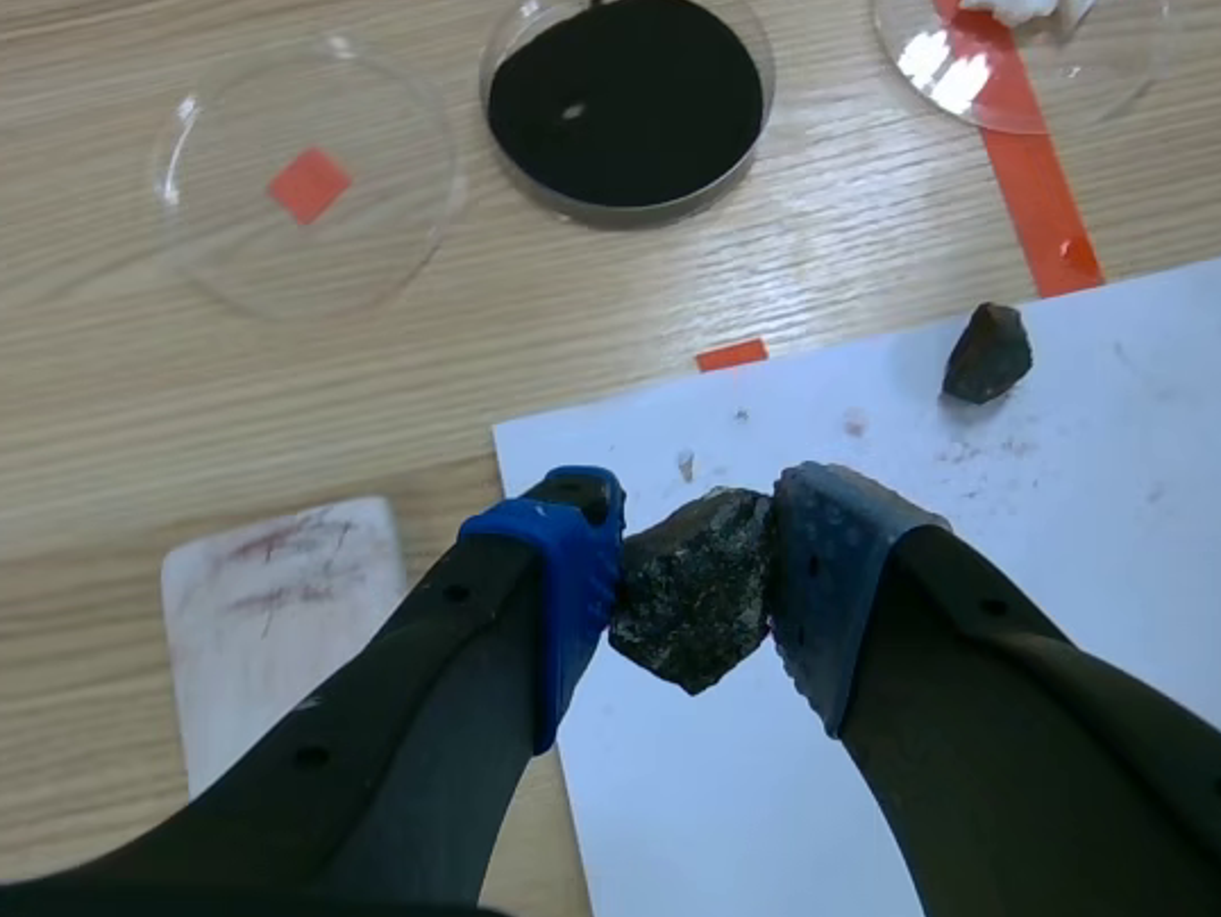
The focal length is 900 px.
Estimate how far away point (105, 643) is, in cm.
24.7
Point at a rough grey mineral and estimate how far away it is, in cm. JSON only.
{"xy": [691, 613], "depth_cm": 14.0}
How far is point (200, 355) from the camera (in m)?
0.27
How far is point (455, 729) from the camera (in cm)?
9.2
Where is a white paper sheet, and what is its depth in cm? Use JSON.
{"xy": [1135, 484], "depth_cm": 25.0}
